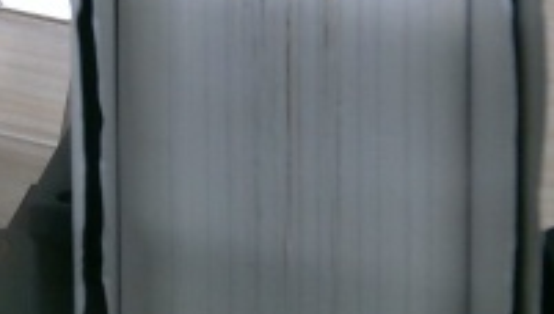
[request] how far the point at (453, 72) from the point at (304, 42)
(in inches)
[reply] 0.6
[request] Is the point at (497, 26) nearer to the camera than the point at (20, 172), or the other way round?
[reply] point at (497, 26)
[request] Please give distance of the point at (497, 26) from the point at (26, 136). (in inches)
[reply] 9.4
